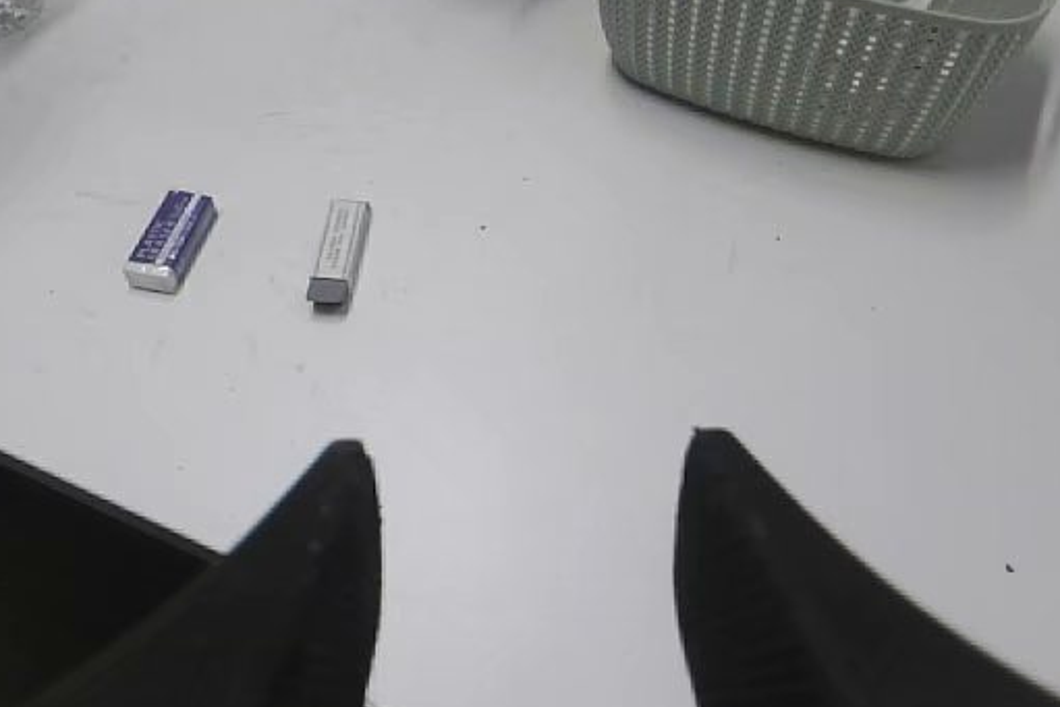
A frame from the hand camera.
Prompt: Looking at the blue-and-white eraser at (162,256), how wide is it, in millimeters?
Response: Approx. 23 millimeters

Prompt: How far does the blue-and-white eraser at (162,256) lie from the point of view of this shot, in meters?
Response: Approx. 0.416 meters

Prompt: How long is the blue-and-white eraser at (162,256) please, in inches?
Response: Approx. 1.9 inches

